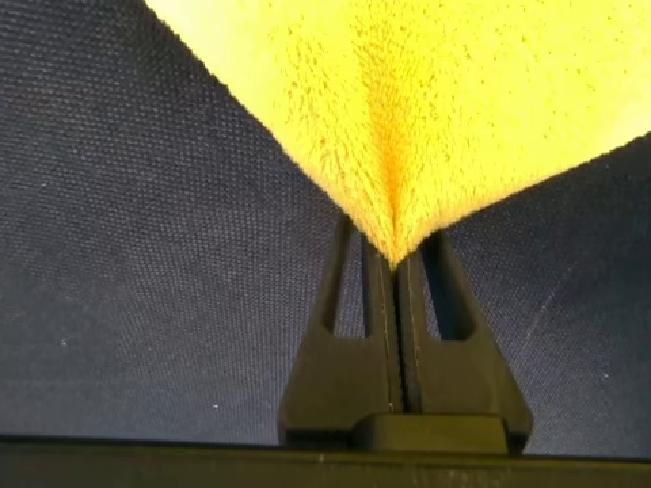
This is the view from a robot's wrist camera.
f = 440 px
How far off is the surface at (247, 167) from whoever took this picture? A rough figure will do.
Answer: 0.13 m
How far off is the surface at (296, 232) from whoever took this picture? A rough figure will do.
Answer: 0.14 m
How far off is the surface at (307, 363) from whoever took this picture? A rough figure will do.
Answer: 0.09 m
